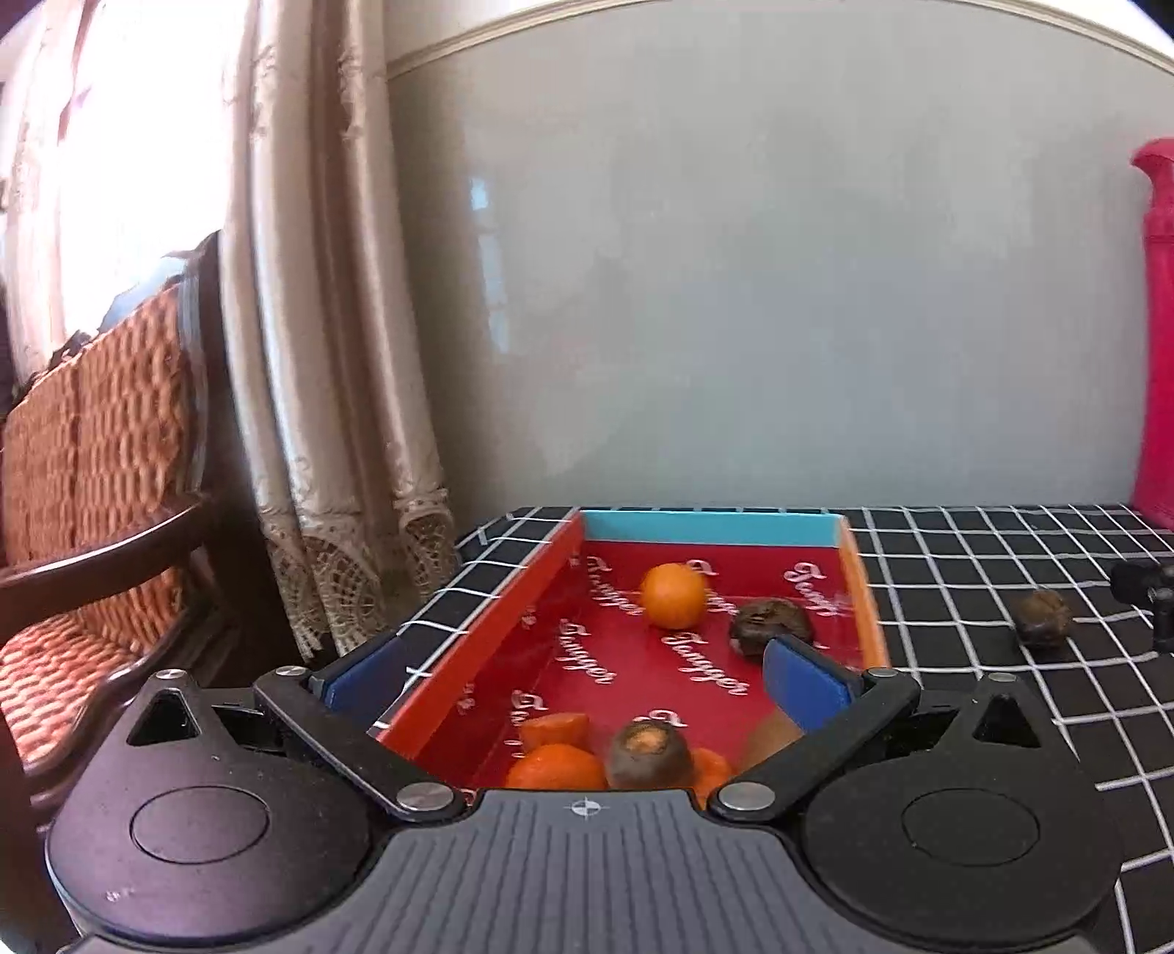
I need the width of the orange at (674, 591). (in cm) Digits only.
3.8
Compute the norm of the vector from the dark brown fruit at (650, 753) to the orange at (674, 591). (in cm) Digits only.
14.4
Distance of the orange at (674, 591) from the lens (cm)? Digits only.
30.4
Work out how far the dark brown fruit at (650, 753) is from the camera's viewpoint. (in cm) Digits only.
16.7
